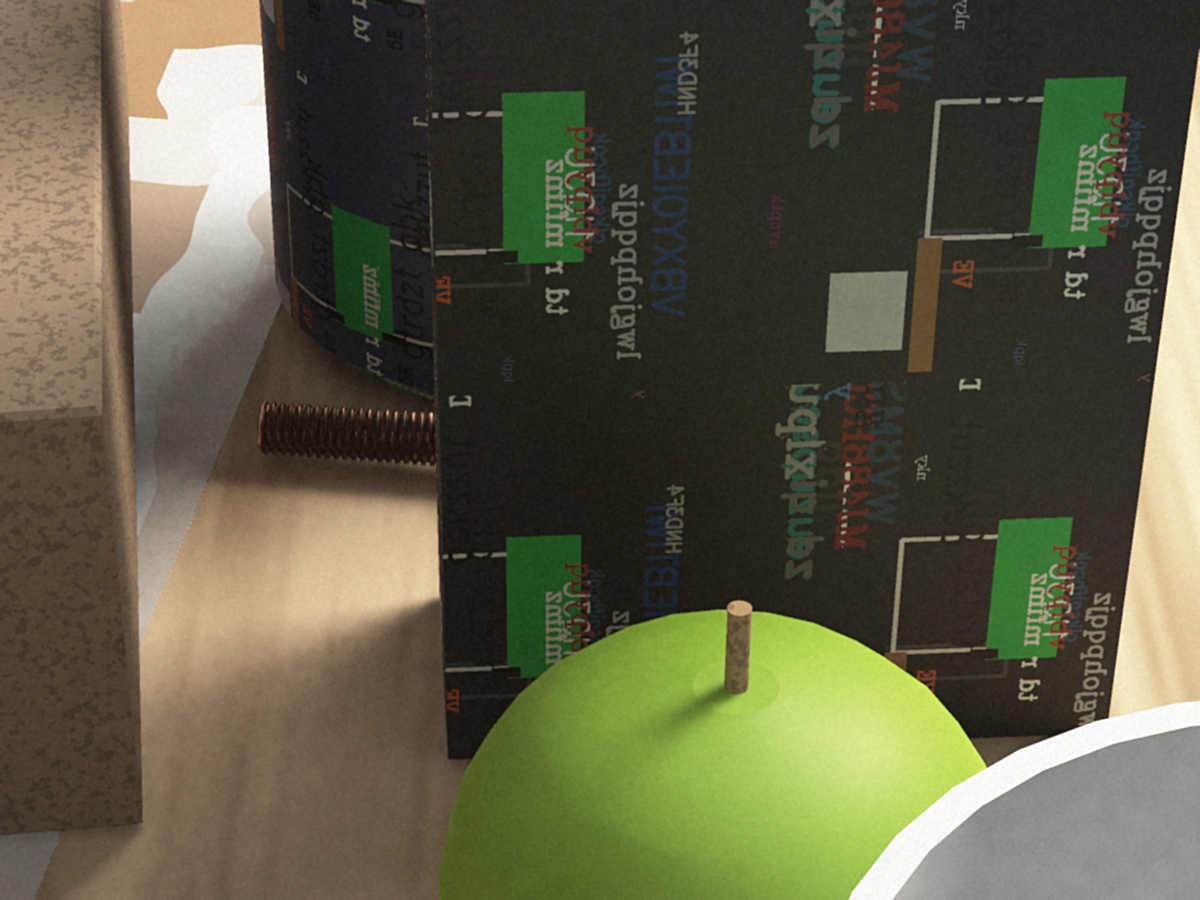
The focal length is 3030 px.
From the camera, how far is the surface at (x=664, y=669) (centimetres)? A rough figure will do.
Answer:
about 31 centimetres
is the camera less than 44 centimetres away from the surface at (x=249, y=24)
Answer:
no
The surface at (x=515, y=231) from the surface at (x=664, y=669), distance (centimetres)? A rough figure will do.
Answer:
about 6 centimetres
